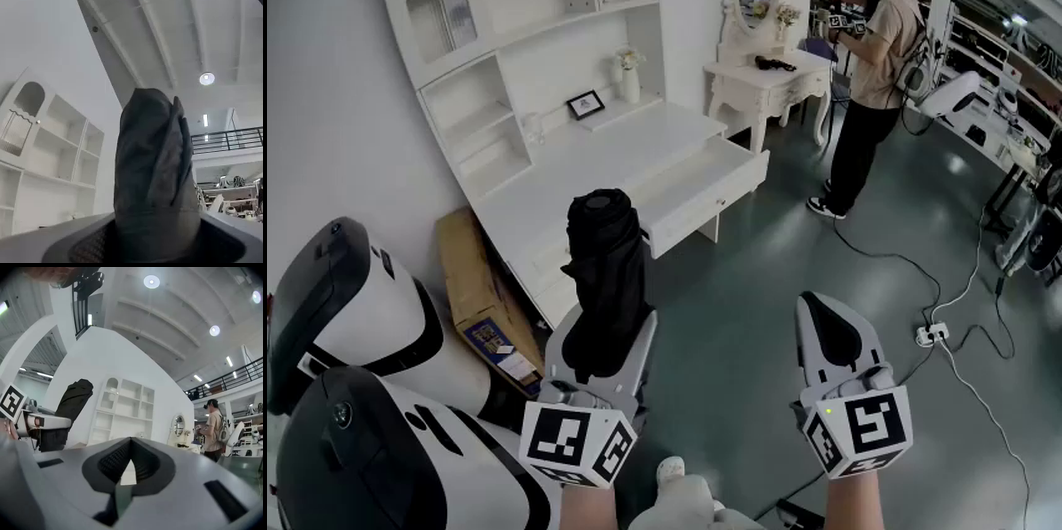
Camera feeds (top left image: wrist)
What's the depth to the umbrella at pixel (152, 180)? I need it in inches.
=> About 3.0 in
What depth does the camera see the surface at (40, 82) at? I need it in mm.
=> About 946 mm
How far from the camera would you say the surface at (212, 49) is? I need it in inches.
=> About 167.7 in
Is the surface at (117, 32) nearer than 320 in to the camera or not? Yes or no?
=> Yes
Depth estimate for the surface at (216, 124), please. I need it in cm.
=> About 578.6 cm
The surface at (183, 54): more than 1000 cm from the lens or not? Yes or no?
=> No
